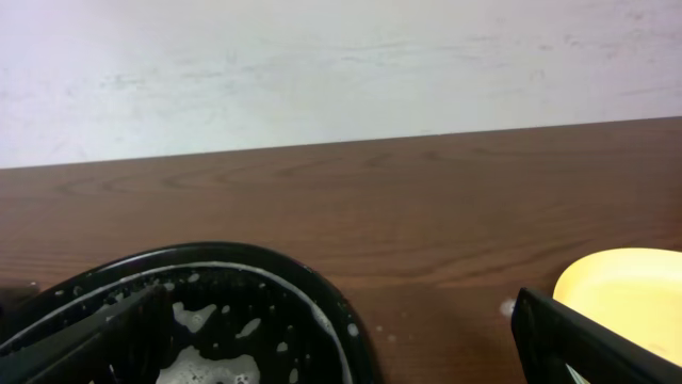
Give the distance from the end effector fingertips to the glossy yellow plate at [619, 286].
It measures 30.0 cm.
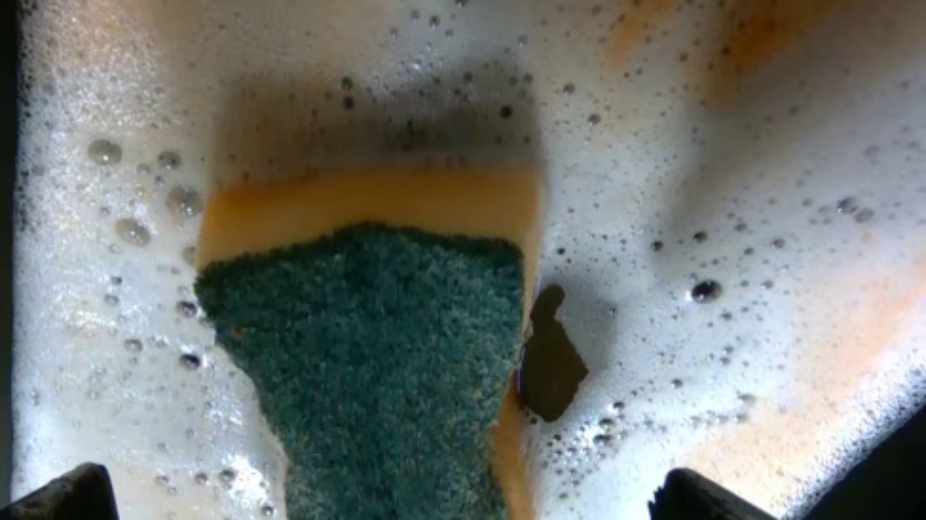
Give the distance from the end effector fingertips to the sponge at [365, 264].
It measures 3.7 cm.
